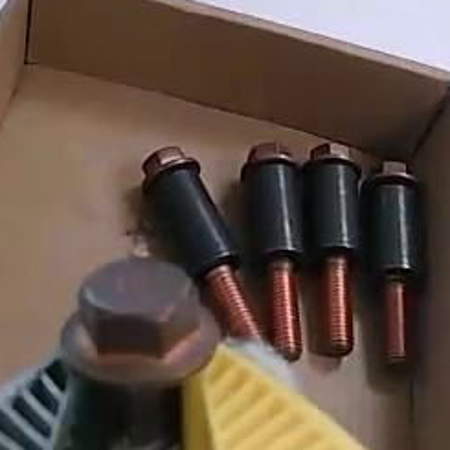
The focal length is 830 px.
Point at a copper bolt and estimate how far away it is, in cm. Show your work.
Position in the image: (226, 291)
Edges: (216, 269), (246, 338)
Span in the image = √((246 − 216)² + (338 − 269)²) = 75 px
Physical span ≈ 2.2 cm
Distance from the camera = focal length × physical span / span in the image = 830 × 2.2 / 75 = 24.3 cm
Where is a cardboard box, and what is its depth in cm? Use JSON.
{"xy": [94, 70], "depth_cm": 30.0}
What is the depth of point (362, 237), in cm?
26.7
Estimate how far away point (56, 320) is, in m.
0.243
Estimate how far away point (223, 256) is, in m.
0.249
